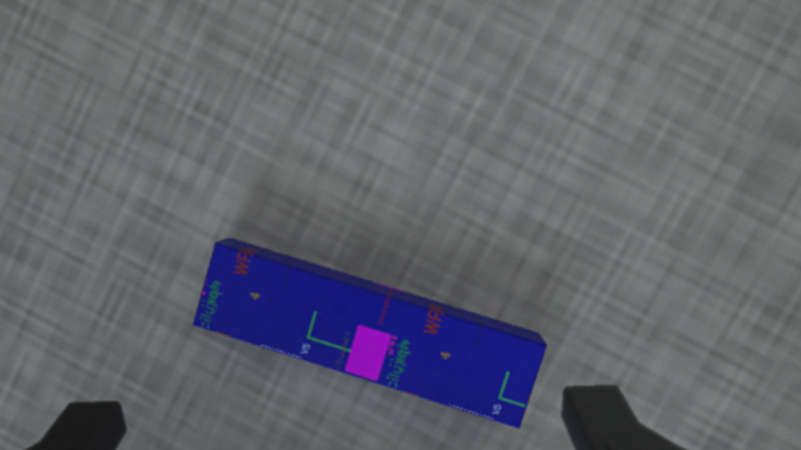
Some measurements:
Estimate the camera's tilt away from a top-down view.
5 deg
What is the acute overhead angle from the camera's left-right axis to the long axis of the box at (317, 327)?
17 deg
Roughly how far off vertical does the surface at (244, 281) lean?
90 deg
